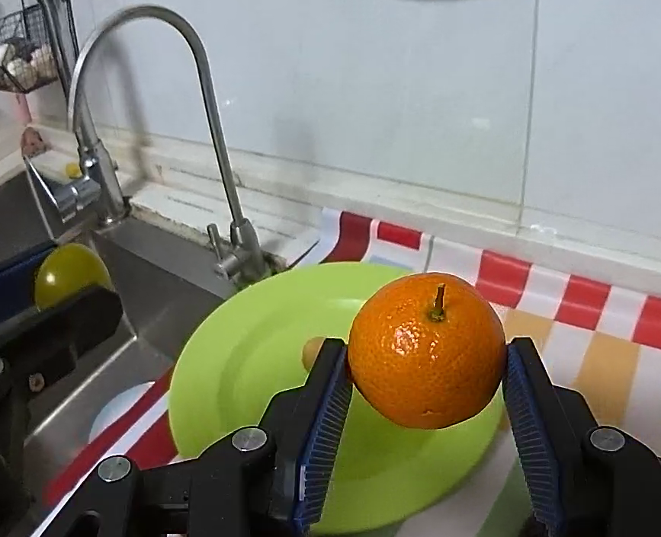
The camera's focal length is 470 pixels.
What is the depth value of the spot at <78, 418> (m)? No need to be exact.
0.57 meters.
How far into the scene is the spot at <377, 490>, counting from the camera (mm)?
234 millimeters.
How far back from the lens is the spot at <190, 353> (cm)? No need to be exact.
33 centimeters.
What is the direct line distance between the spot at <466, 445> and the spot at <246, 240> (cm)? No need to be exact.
26 centimeters.
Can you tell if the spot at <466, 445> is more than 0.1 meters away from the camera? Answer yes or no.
Yes.
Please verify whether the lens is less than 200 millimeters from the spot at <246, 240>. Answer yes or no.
No.
